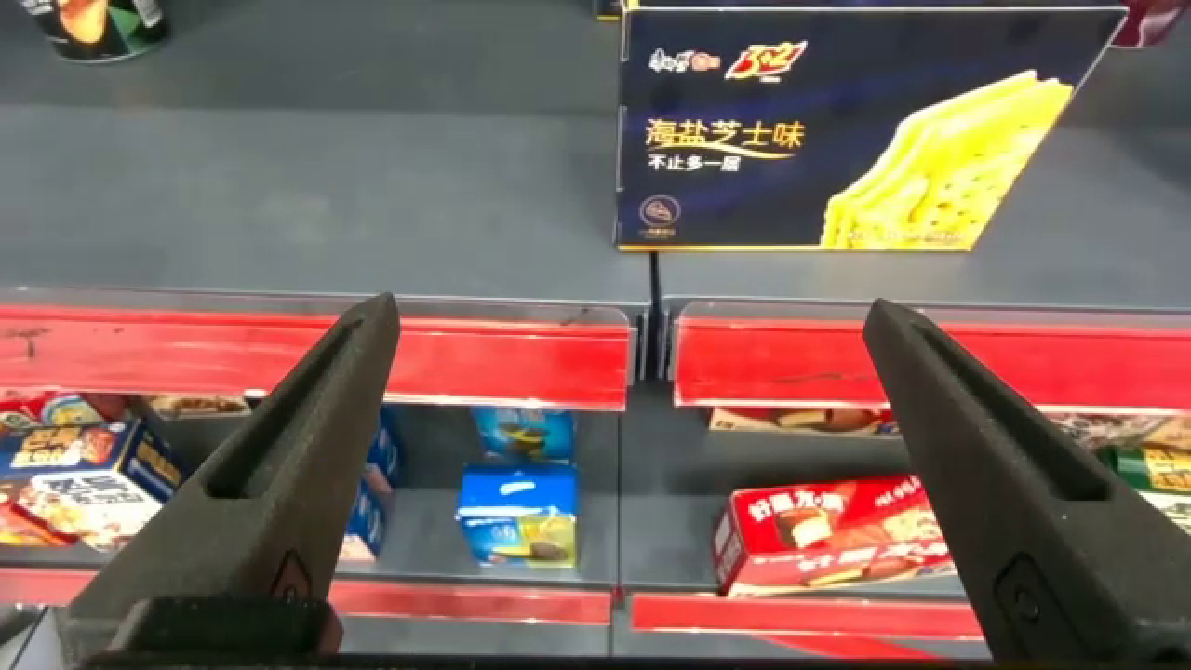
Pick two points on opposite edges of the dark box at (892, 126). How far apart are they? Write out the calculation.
Actual size ≈ 15.5 cm
Opposite edges: (619, 125), (1051, 128)
Size in the image = √((1051 - 619)² + (128 - 125)²) = 432 px
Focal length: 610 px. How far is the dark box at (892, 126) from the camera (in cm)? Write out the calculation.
Distance = focal length · actual size / size in the image = 610 · 15.5 / 432 = 21.9 cm
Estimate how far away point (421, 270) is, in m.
0.264
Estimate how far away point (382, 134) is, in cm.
32.5
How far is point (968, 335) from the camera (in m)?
0.243
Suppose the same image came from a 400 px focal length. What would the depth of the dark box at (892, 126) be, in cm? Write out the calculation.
Distance = focal length · actual size / size in the image = 400 · 15.5 / 432 = 14.4 cm
